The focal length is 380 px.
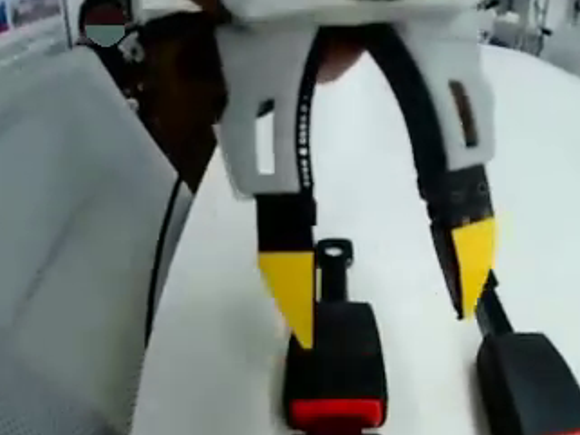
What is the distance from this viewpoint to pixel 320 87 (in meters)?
0.682

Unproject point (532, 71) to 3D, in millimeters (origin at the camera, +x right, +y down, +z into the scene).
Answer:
(756, -539, 1022)

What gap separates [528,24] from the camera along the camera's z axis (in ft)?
13.630

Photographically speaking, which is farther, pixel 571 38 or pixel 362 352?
pixel 571 38

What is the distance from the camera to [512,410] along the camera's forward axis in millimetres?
139

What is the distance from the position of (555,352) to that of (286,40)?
200 millimetres

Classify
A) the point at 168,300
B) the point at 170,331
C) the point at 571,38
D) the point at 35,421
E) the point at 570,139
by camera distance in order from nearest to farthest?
the point at 35,421 → the point at 170,331 → the point at 168,300 → the point at 570,139 → the point at 571,38

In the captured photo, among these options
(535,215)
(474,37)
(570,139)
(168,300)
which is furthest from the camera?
(570,139)

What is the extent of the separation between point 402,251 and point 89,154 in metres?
0.255

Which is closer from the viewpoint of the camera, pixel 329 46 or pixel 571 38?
pixel 329 46

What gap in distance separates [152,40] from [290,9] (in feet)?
3.748

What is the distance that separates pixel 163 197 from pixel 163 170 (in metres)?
0.030

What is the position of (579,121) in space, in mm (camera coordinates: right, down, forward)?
(565, -236, 603)

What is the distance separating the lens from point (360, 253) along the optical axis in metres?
0.283

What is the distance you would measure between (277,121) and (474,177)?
0.074 m

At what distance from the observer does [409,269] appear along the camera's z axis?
0.264 meters

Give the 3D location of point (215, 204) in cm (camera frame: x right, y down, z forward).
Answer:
(-7.0, -1.4, 35.9)

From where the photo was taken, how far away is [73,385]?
191mm

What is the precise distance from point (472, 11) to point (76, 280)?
0.261m

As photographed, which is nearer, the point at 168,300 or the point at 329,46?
the point at 329,46

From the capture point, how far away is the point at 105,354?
0.228 meters

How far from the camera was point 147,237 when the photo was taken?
1.025 feet

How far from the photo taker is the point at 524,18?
13.598 ft
